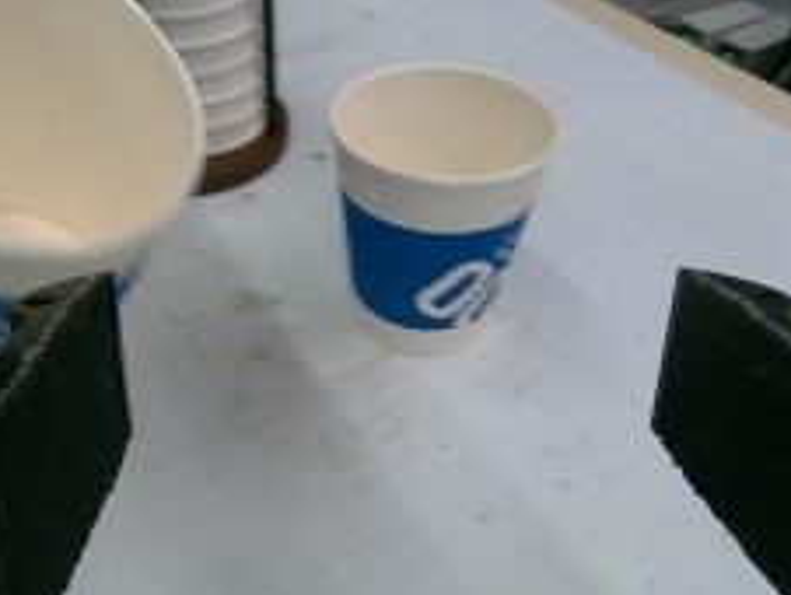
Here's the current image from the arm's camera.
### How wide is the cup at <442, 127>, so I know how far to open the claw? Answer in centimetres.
6.4 centimetres

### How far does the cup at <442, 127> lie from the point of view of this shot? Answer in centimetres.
30.0 centimetres

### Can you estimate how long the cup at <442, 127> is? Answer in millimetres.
109 millimetres

